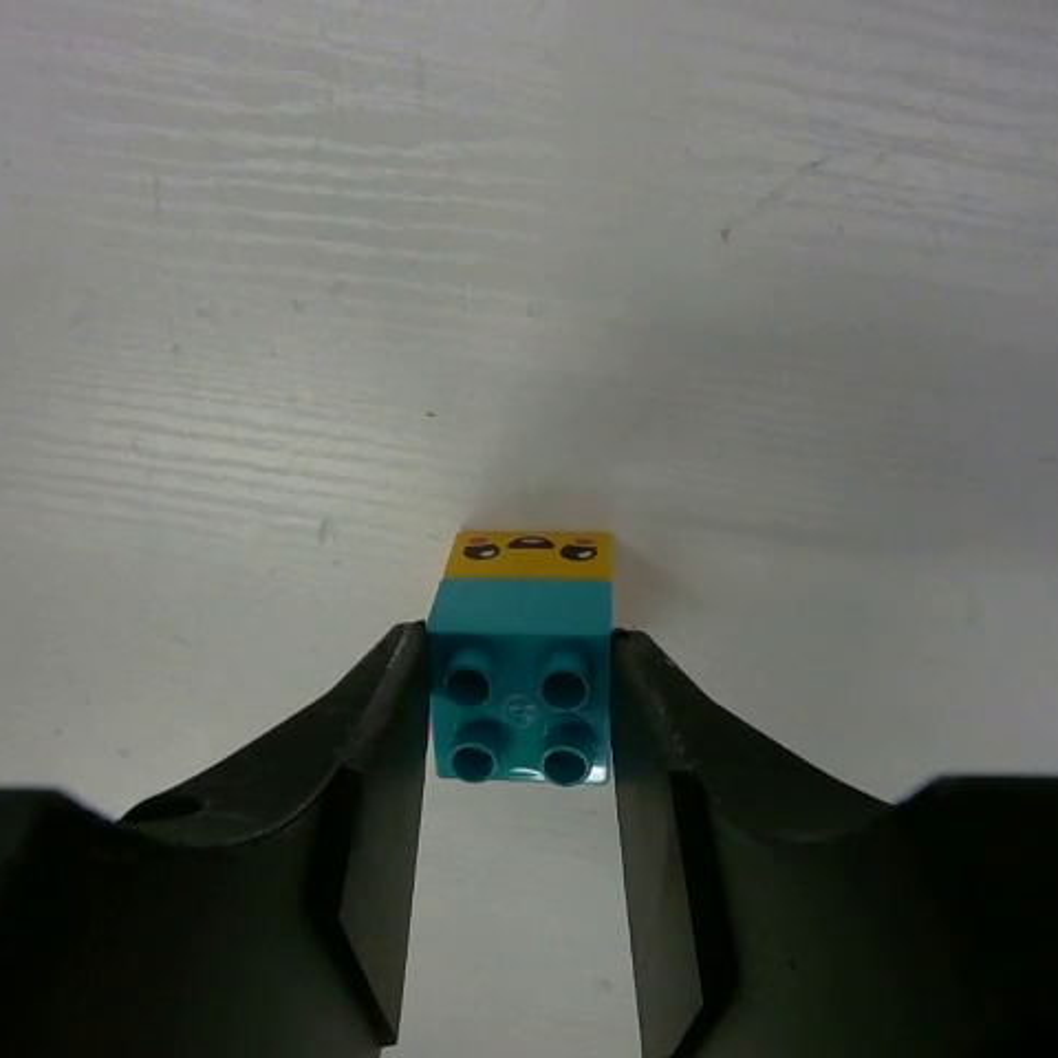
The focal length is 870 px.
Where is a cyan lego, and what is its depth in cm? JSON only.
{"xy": [519, 649], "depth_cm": 14.3}
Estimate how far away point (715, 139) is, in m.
0.14
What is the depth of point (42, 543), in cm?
18.8
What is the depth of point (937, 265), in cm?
14.7
